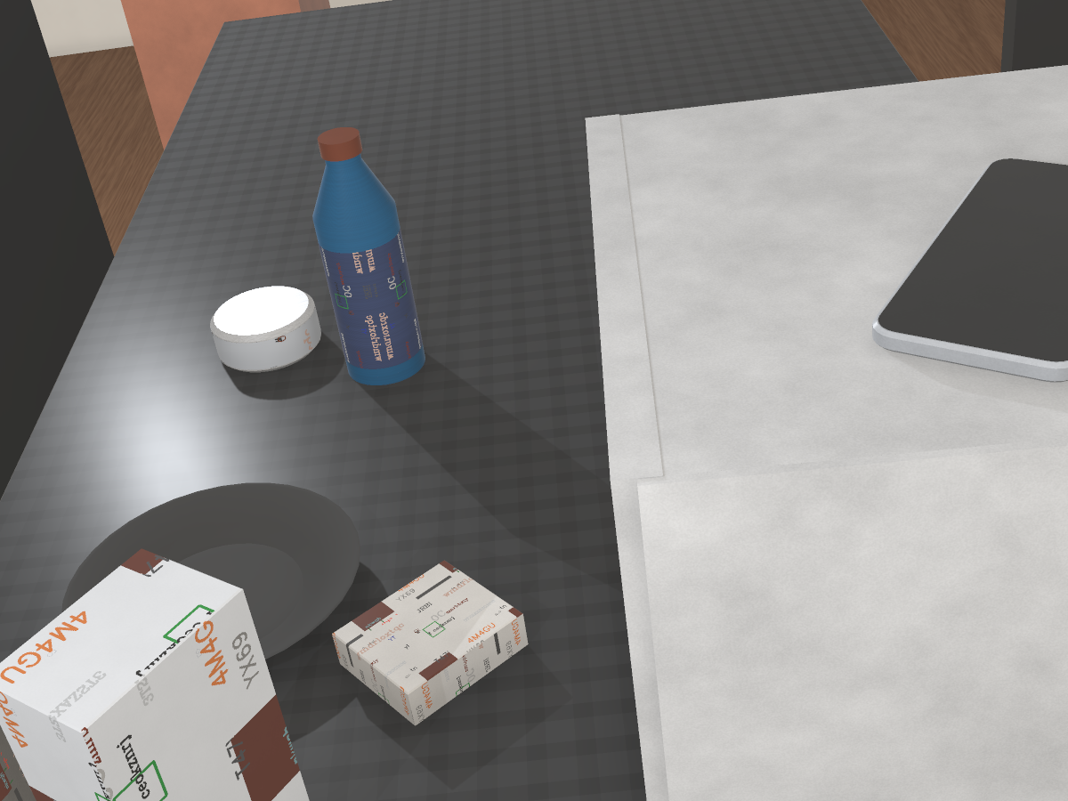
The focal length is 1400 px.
For this image, is the camera closer to the bottle at (366, 265) or not, when compared with pixel (685, 632)?
Answer: No
Tell me how far into the scene the box at (430, 641) sits, measured from the camera. Round it.
Answer: It's about 80 cm away.
Need depth of the can at (265, 328) from the camera. Round it.
Answer: Approximately 110 cm.
Estimate depth: pixel (763, 330). Round it.
Answer: Looks like 52 cm.
Estimate the distance between the camera and pixel (327, 197). Round it.
Answer: Somewhere near 100 cm.
